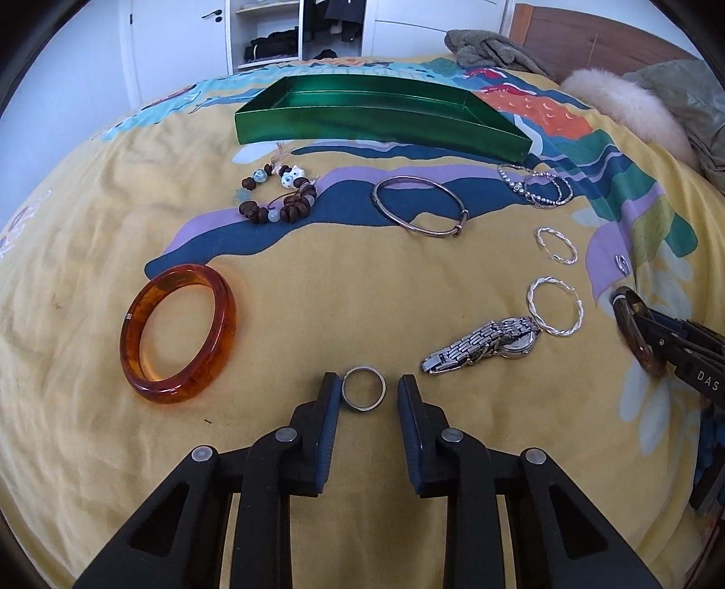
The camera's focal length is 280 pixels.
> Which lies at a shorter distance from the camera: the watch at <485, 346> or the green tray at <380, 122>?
the watch
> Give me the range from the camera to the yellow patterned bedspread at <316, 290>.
roughly 13.4 cm
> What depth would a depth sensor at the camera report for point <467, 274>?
roughly 15.0 cm
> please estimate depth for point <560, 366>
roughly 11.8 cm
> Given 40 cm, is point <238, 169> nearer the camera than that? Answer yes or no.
yes
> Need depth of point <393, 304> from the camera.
roughly 13.4 cm
